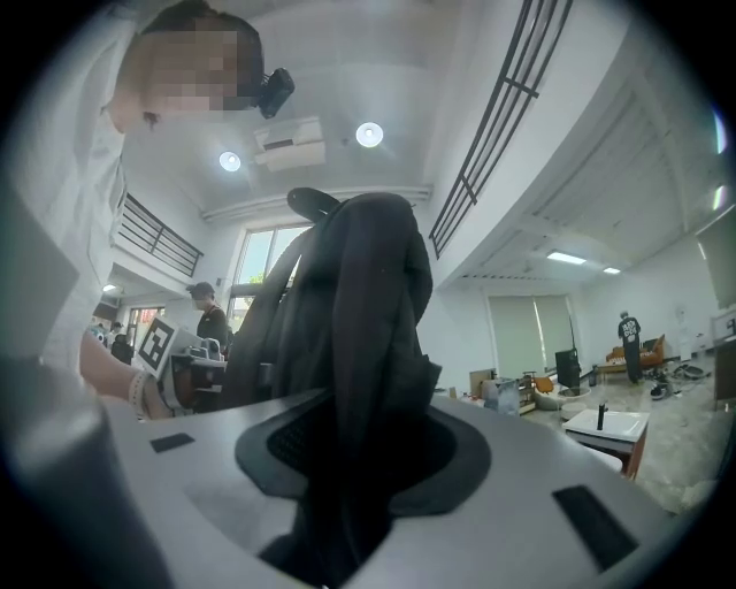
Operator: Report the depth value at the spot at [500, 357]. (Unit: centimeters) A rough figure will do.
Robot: 284
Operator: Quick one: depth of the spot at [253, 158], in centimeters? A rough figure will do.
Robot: 268
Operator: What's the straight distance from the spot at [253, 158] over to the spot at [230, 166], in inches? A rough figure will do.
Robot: 20
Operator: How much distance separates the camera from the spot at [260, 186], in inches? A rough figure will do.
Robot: 132
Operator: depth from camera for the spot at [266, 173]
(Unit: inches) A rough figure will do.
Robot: 122
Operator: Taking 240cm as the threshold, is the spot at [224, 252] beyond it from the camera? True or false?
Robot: true
